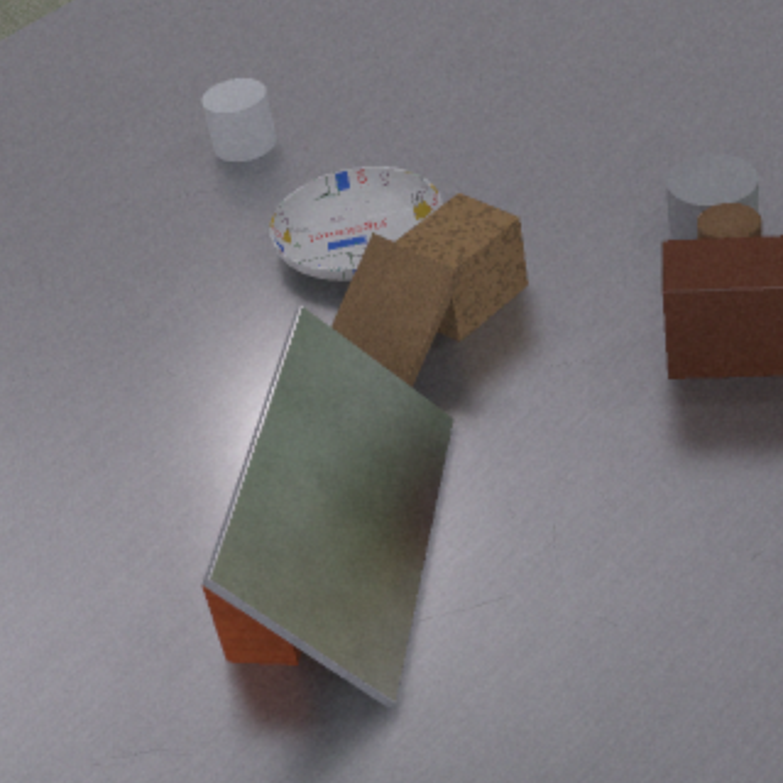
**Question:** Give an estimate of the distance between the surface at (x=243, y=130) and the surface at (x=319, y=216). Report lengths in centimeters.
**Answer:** 9.5

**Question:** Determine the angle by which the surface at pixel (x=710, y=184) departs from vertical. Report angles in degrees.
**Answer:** 90

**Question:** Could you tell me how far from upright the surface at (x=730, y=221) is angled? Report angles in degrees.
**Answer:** 90

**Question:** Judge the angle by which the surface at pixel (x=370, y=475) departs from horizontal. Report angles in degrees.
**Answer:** 49

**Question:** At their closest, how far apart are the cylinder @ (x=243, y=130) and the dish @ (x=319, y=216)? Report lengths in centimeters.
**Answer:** 7.6

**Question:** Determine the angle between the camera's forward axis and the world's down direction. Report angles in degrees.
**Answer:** 49

